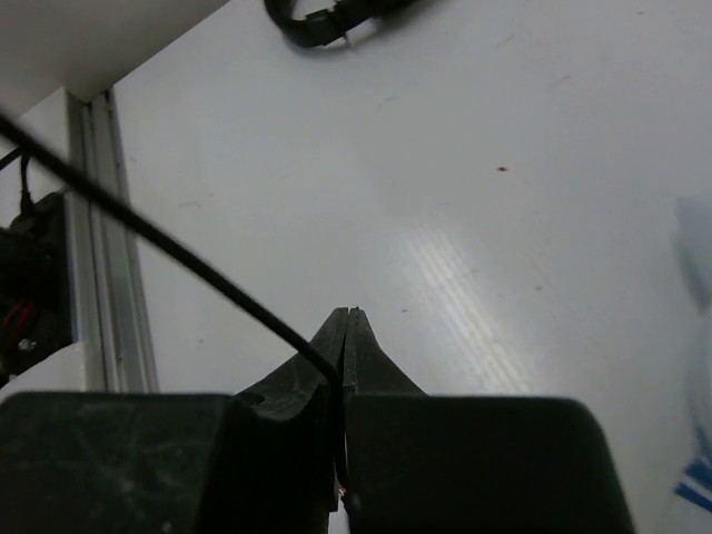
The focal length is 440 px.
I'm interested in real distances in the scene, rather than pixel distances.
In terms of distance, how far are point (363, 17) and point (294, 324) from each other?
27.7 cm

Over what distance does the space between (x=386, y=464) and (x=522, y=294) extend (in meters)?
0.254

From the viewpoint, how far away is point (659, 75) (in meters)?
0.290

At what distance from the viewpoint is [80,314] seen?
0.403 metres

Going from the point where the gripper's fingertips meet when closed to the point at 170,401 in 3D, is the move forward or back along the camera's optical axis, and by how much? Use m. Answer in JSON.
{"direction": "back", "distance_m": 0.115}

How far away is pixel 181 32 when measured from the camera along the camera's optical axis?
57.8cm

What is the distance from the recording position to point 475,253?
288 millimetres

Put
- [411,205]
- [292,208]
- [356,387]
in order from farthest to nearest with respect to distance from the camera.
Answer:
[292,208] → [411,205] → [356,387]

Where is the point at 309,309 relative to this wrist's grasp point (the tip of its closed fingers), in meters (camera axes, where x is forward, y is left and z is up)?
(0.168, 0.035, -0.014)

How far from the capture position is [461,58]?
0.358m

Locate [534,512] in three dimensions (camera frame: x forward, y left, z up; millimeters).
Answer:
(29, -11, -17)

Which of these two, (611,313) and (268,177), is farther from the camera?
(268,177)

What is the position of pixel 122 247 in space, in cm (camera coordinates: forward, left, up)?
(44.2, 24.8, 1.7)

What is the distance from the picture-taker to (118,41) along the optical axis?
559 millimetres

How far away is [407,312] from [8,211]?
496 mm

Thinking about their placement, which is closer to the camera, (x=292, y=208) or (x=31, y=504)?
(x=31, y=504)

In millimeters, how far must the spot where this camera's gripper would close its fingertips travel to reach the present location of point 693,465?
167

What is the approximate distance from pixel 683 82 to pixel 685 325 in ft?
0.538

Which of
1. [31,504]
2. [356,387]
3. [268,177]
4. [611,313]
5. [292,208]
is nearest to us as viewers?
[31,504]

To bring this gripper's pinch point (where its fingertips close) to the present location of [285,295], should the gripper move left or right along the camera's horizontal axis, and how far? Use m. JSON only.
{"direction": "left", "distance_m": 0.055}

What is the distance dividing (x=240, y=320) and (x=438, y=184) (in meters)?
0.182

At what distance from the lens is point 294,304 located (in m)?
0.324

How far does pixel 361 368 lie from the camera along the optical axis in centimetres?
9.2

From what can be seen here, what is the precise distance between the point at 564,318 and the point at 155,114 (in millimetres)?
471

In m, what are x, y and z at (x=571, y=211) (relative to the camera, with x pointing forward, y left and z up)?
(0.276, -0.130, 0.033)

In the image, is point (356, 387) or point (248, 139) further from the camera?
point (248, 139)

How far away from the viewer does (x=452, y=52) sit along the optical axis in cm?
36.4
